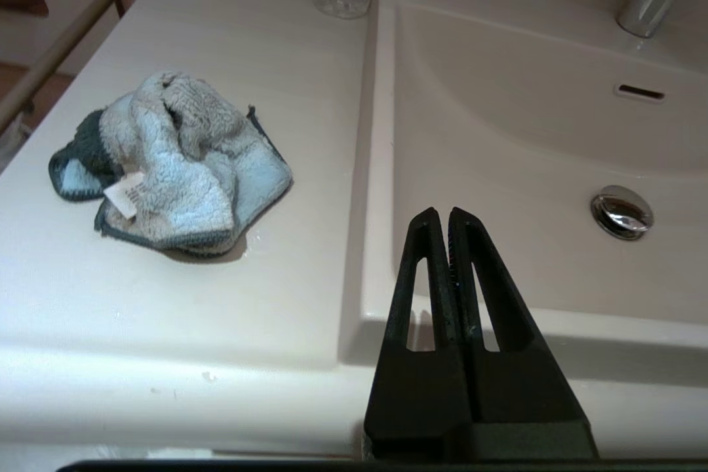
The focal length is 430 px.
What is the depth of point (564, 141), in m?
0.494
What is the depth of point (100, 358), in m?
0.223
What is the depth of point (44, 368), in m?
0.215
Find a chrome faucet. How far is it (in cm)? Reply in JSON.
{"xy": [646, 23], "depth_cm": 48.4}
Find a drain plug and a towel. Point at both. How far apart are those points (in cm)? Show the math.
Drain plug: pixel (623, 214), depth ≈ 45.7 cm
Towel: pixel (171, 133), depth ≈ 24.0 cm
Gap in the image plane ≈ 36.8 cm
Depth gap = 45.7 - 24.0 = 21.7 cm
Total distance = sqrt(gap in the image plane^2 + depth gap^2) = sqrt(36.8^2 + 21.7^2) = 42.7 cm
